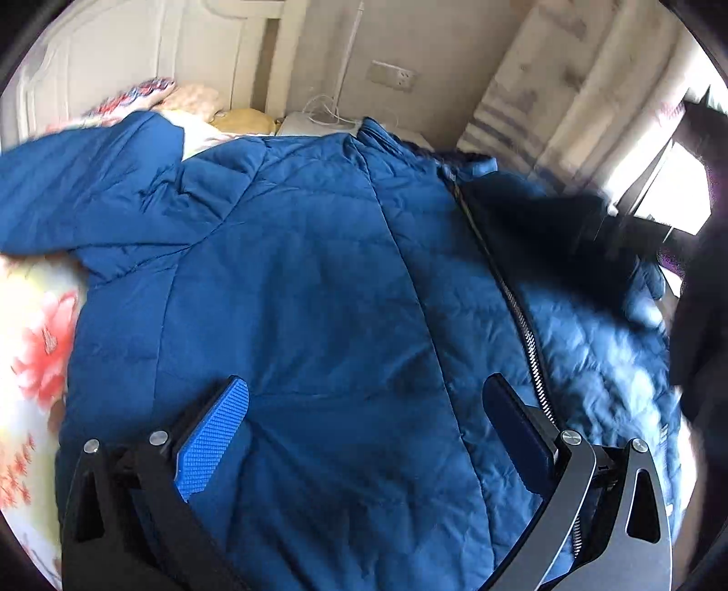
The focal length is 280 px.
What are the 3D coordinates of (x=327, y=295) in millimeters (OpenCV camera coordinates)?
(-23, -4, 166)

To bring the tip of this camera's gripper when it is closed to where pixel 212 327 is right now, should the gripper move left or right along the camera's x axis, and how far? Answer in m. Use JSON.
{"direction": "left", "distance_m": 0.083}

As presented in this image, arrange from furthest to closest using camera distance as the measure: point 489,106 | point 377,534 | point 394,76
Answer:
point 394,76 → point 489,106 → point 377,534

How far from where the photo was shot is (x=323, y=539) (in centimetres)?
8.6

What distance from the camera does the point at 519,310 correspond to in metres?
0.185

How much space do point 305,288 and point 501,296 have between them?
14.0cm

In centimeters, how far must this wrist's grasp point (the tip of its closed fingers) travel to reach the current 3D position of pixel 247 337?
6.5

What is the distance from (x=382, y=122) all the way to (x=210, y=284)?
3.531 feet

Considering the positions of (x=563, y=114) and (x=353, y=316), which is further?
(x=563, y=114)

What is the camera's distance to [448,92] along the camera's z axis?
33.75 inches

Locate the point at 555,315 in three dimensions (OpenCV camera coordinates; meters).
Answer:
(0.153, 0.012, 0.189)

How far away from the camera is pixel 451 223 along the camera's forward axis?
9.53 inches

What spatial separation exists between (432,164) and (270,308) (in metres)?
0.262

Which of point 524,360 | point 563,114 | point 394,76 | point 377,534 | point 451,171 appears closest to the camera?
point 377,534

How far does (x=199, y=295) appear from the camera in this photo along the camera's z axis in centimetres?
14.4

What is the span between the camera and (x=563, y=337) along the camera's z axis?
0.578ft

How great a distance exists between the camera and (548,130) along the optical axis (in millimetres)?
601

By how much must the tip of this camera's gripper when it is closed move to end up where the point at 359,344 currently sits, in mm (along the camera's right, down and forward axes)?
(-3, -11, 21)

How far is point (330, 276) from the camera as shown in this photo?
175mm

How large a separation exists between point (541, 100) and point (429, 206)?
2.631 feet

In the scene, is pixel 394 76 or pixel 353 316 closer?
pixel 353 316

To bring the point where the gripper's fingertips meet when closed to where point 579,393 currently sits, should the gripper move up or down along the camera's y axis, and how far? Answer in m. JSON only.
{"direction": "down", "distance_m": 0.029}

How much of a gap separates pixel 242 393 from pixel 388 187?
219mm

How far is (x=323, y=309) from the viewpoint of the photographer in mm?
159

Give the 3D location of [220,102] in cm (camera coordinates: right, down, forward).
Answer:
(-48.3, -65.9, 66.6)

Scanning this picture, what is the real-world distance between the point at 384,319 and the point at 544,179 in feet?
2.516
